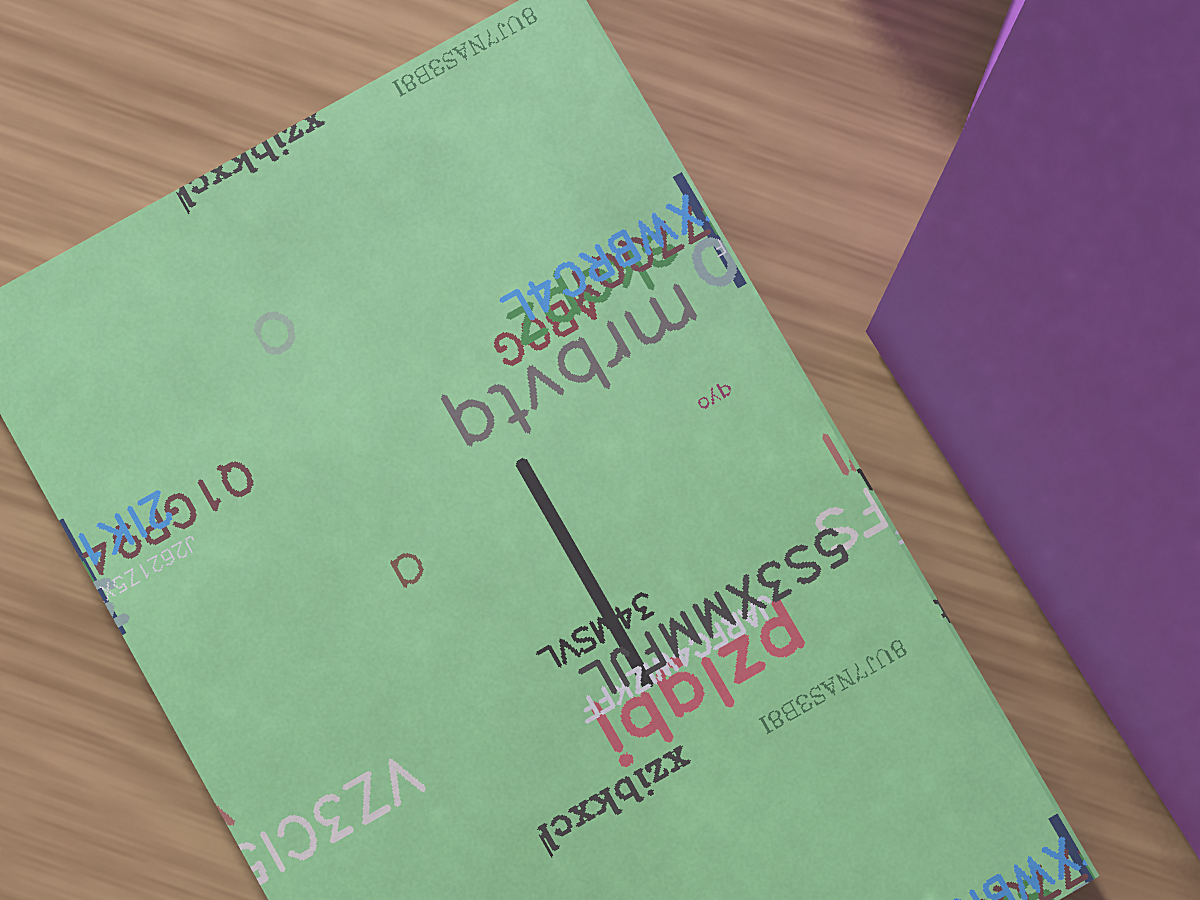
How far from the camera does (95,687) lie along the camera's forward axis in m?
0.62

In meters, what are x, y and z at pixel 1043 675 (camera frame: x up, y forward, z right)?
(-0.043, 0.619, 0.084)

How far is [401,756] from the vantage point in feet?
1.99

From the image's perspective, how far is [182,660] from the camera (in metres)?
0.61

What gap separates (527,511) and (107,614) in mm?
83

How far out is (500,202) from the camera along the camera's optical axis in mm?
620

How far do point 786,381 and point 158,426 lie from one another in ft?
0.39

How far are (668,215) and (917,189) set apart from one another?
0.05 meters

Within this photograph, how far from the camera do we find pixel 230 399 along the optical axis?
614mm

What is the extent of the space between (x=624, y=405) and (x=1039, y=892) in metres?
0.12

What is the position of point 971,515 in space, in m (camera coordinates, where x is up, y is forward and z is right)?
(-0.012, 0.623, 0.071)

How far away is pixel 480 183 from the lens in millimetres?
620

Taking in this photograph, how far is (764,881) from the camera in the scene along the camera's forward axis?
1.977ft

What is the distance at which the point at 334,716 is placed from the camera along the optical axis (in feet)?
1.99

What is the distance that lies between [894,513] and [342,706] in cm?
11.1

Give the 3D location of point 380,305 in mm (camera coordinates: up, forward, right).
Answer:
(27, 617, -41)

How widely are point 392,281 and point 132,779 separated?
0.347 feet

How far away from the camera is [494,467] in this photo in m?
0.61
